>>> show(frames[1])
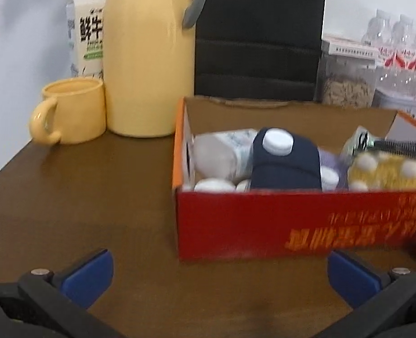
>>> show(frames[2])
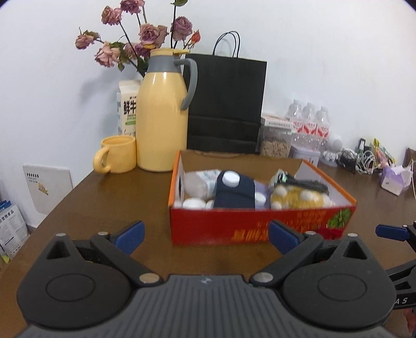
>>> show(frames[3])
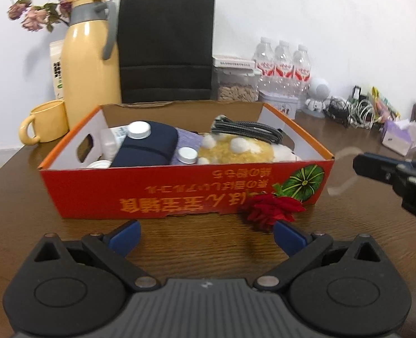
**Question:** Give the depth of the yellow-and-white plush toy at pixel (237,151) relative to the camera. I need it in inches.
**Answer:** 8.5 inches.

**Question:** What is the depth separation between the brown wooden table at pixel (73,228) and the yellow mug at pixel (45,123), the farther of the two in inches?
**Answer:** 6.2 inches.

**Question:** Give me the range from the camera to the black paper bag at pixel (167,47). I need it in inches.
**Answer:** 17.9 inches.

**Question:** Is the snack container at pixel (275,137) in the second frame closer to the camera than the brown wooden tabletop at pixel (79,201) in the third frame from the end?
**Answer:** No.

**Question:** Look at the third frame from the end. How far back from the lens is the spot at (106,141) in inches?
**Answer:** 18.7 inches.

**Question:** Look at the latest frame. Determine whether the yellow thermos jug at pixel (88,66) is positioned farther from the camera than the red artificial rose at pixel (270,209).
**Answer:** Yes.

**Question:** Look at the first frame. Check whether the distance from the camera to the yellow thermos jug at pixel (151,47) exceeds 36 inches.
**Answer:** No.

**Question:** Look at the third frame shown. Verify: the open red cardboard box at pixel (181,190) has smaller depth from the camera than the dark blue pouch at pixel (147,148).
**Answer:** Yes.

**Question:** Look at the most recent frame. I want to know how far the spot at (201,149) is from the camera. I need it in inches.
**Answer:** 10.4 inches.

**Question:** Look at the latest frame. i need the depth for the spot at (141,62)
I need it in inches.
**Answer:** 18.5 inches.

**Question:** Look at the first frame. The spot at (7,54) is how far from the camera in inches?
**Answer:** 26.7 inches.

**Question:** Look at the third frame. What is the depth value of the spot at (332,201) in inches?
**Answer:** 10.1 inches.

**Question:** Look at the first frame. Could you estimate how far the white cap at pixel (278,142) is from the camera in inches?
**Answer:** 12.7 inches.

